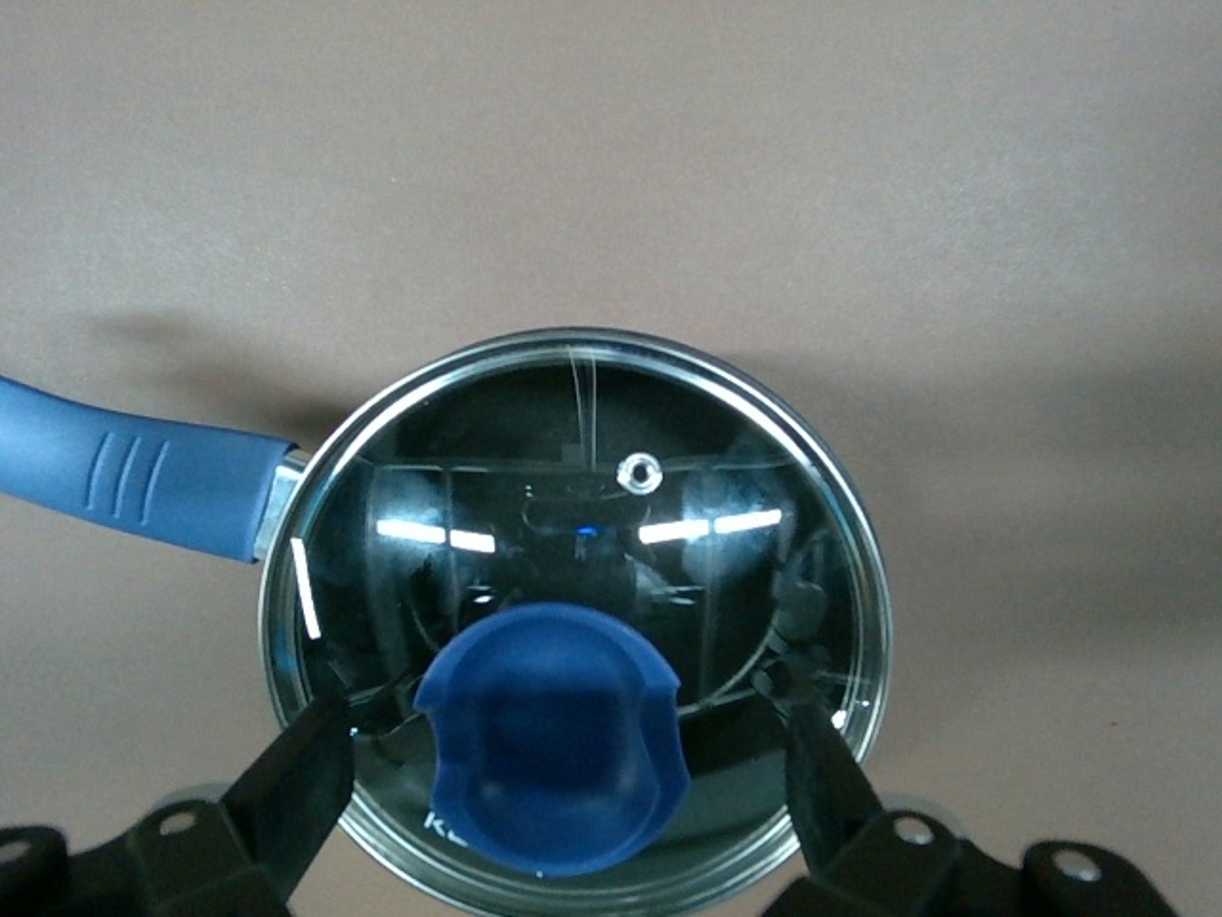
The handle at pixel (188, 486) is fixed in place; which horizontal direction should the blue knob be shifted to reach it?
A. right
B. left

B. left

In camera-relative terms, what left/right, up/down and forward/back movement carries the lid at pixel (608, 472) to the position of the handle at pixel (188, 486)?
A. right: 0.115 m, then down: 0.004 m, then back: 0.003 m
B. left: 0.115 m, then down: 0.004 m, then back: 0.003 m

B. left: 0.115 m, then down: 0.004 m, then back: 0.003 m

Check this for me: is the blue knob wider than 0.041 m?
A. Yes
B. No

A. Yes

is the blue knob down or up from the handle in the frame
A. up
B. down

B. down

